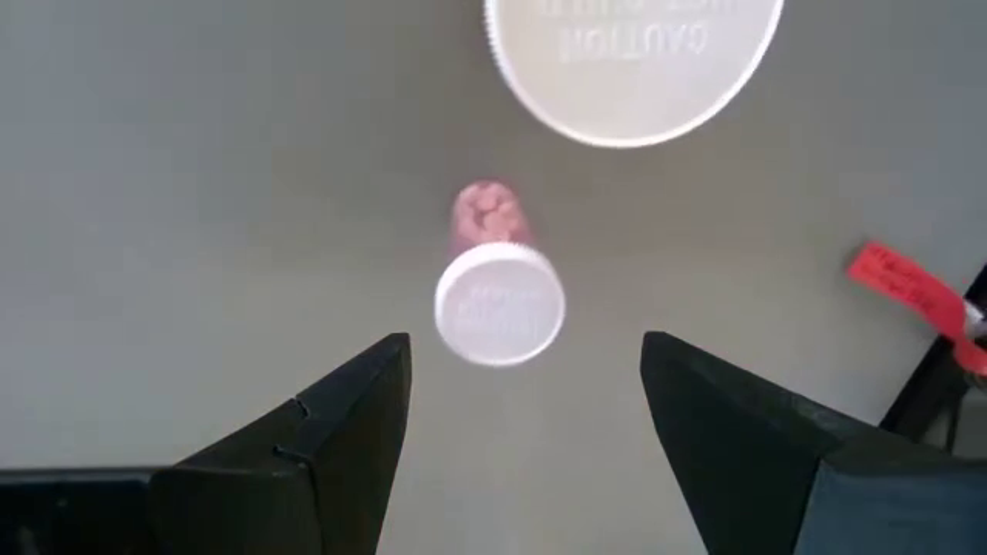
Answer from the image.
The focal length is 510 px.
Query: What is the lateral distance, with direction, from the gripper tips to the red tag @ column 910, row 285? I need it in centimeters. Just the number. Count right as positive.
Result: 13.0
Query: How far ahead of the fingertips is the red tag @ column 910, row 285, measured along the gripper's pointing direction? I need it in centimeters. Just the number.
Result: 6.1
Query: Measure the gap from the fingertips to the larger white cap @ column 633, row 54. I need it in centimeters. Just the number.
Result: 6.3
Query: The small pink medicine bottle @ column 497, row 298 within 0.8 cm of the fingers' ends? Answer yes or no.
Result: No
